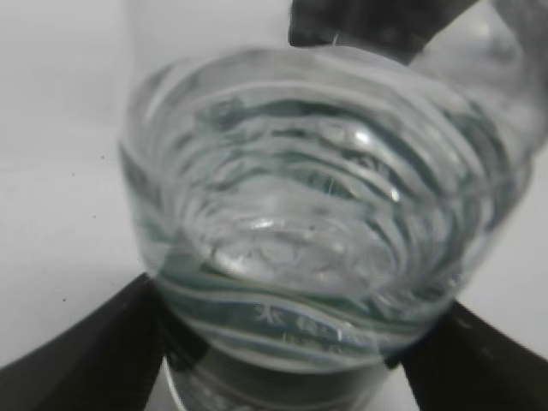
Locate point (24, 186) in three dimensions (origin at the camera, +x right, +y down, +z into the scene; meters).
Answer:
(-0.097, -0.003, 0.162)

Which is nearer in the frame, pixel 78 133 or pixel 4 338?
pixel 4 338

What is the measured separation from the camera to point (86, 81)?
0.700 ft

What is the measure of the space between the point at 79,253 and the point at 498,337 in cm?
12.9

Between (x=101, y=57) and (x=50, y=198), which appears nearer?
(x=50, y=198)

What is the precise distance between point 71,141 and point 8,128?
0.027m

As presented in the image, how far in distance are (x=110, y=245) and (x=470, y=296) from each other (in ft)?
0.444

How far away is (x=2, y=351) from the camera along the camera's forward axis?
122 mm

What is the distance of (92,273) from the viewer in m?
0.143

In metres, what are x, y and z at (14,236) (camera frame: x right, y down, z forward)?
(-0.091, 0.015, 0.147)

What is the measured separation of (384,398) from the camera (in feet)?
0.425

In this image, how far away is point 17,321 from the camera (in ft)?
0.422

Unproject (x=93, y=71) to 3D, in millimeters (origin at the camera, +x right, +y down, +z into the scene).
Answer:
(-95, -63, 220)

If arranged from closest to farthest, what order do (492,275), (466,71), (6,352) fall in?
(6,352) → (492,275) → (466,71)

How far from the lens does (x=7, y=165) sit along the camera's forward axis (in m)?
0.168

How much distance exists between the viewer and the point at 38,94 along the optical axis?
0.657 ft

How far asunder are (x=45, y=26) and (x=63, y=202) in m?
0.136

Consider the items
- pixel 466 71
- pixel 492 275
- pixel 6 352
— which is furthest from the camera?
pixel 466 71

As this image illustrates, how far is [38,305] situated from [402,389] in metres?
0.116

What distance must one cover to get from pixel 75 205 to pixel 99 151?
0.031m

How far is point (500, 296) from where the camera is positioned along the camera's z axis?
6.44 inches

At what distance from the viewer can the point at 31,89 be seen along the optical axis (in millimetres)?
202

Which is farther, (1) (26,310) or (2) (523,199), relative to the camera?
(2) (523,199)
